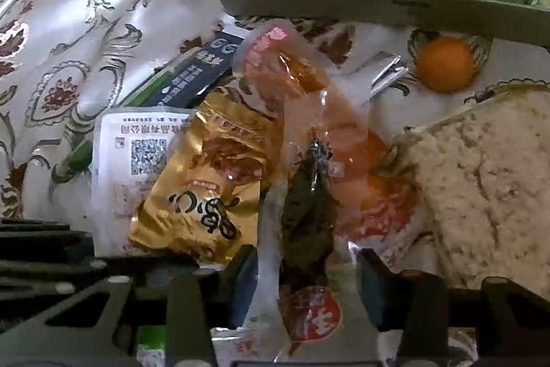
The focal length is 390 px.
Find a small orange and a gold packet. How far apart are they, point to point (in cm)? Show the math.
Small orange: at (446, 67), depth ≈ 20.8 cm
Gold packet: at (198, 209), depth ≈ 18.1 cm
Offset across the image ≈ 15.2 cm
Depth offset = 20.8 - 18.1 = 2.7 cm
Distance = √(offset across the image² + depth offset²) = √(15.2² + 2.7²) = 15.4 cm
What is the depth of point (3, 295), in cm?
9.3
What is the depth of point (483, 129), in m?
0.166
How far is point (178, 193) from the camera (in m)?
0.183
